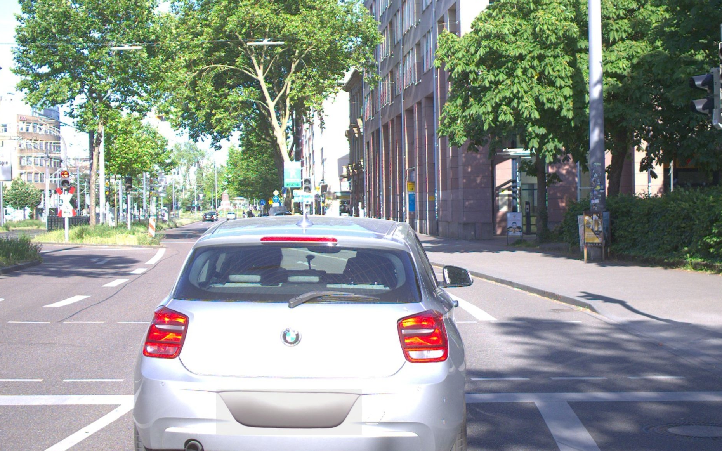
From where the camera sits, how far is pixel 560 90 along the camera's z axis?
35.3 metres

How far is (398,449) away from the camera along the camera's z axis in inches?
250

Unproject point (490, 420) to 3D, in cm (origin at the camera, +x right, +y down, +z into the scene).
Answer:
(92, 137, 942)

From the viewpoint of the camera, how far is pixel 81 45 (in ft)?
188

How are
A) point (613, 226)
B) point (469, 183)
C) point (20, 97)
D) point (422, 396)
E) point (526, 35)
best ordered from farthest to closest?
point (20, 97) > point (469, 183) > point (526, 35) > point (613, 226) > point (422, 396)

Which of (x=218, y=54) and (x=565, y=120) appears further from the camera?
(x=218, y=54)

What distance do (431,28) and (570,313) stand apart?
5478cm

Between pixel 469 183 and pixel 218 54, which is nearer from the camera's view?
pixel 469 183

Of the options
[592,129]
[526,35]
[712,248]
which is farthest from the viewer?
[592,129]

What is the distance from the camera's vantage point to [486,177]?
190 feet

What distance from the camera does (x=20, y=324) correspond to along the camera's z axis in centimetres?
1671

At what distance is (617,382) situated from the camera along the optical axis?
11636 mm

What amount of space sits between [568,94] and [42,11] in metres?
32.2

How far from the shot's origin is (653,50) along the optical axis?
35.4m

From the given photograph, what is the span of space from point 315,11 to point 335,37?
2.56m

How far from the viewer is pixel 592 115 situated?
35.5 metres

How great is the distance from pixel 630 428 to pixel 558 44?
29143mm

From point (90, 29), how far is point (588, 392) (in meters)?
49.9

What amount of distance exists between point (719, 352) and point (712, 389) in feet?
9.34

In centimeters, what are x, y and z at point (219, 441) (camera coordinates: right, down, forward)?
(-68, 103, 638)

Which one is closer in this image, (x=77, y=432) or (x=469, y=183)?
(x=77, y=432)

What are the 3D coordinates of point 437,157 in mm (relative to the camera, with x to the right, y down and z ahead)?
(4096, -3609, 70944)

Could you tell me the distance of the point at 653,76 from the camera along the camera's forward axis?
3525 centimetres
